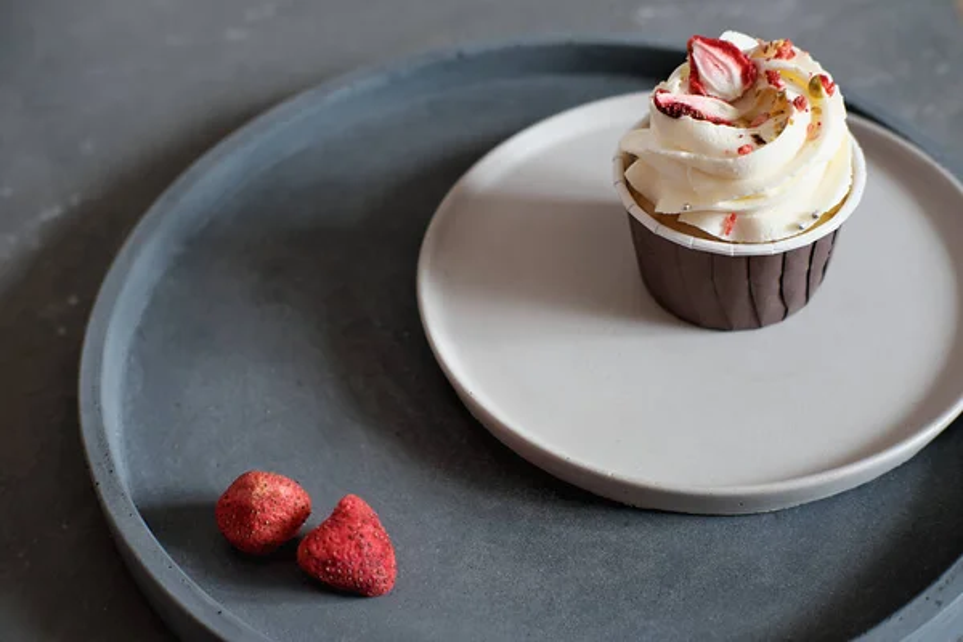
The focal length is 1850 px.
i need the depth for the red dried strawberry near (350, 551)
Measure in cm.
Answer:
46.3 centimetres
How long is it, the dried strawberry slice on cupcake near (694, 108) in cm?
Answer:
2.3 centimetres
Test: the cupcake near (739, 183) width greater than 4 centimetres? Reply YES or NO.
Answer:
YES
gripper aperture needed for the red dried strawberry near (350, 551) in cm?
Answer:
2.4 centimetres
Guess how far the cupcake near (739, 183) is from the lens. Measure in cm.
Answer:
48.0 centimetres
